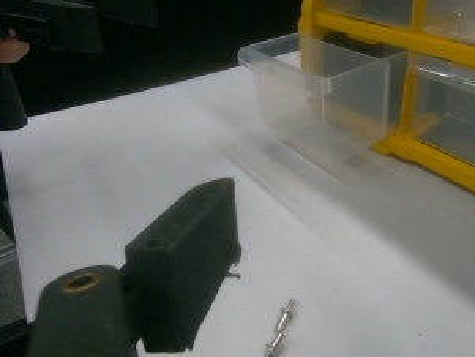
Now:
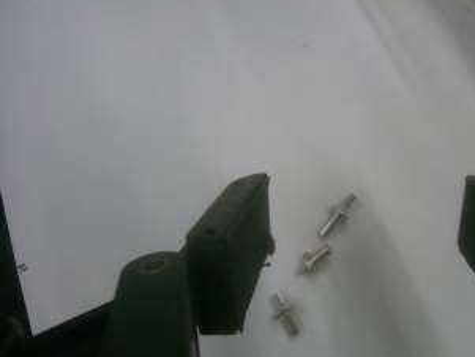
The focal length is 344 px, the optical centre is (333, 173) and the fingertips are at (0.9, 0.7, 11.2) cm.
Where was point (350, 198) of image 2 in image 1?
[291, 301]
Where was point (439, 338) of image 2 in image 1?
out of view
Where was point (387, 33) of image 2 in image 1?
[300, 209]
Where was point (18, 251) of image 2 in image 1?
out of view
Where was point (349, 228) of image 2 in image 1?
[295, 323]
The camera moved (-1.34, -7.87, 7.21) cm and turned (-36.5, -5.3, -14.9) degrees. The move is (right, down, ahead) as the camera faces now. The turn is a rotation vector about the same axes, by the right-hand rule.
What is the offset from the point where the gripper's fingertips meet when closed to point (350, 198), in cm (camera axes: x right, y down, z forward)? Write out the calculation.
In image 1: (291, 301)
Lens distortion: small
Corrected for the turn = (291, 301) rotated by (36.5, 5.3, 14.9) degrees = (322, 65)
Disparity in y = 65 - 198 = -133 px
Pixels from centre = 65 - 173 = -108 px
Depth = (focal length * move down - pixels from centre * move ahead) / disparity = (344 * (-7.87) - (-108) * 7.21) / (-133) = (-2707.28 - (-778.68)) / (-133) = -1928.6 / (-133) = 14.5 cm
Right of the camera = (x - centre x) * depth / focal length = (350 - 333) * 14.5 / 344 = 0.7 cm
Down from the camera = (y - centre y) * depth / focal length = (198 - 173) * 14.5 / 344 = 1.1 cm
From the fingertips = (right, down, depth) - fingertips = (0.7, 1.1, 14.5) - (0.9, 0.7, 11.2) = (-0.2, 0.4, 3.3) cm
If I closed now, would that point be between the fingertips? no
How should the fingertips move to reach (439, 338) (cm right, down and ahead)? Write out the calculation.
In image 1: out of view, so can't triangulate
Depth by eye ~ 13.6 cm
Right of the camera = (x - centre x) * depth / focal length = (439 - 333) * 13.6 / 344 = 4.2 cm
Down from the camera = (y - centre y) * depth / focal length = (338 - 173) * 13.6 / 344 = 6.5 cm
From the fingertips = (right, down, depth) - fingertips = (4.2, 6.5, 13.6) - (0.9, 0.7, 11.2) = (3.3, 5.8, 2.4) cm
If I closed now, would that point be between the fingertips? no
